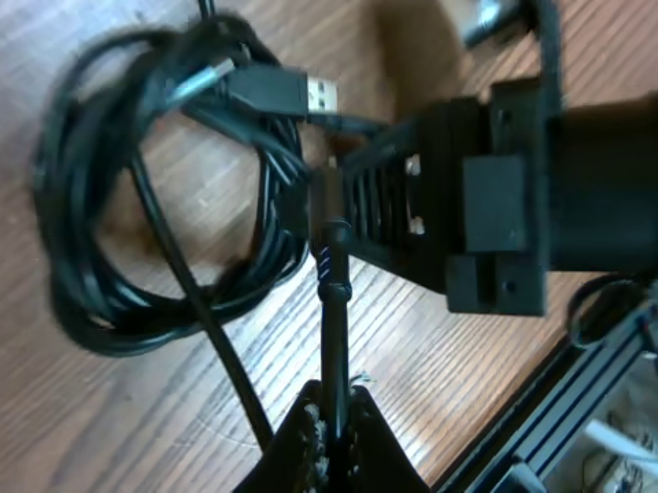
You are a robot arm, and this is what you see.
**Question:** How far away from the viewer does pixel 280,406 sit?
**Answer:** 0.227 m.

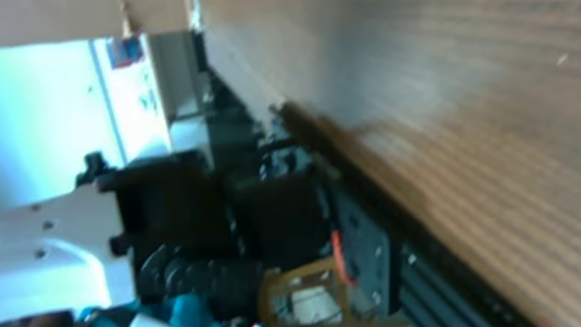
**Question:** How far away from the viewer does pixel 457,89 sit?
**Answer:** 0.238 m.

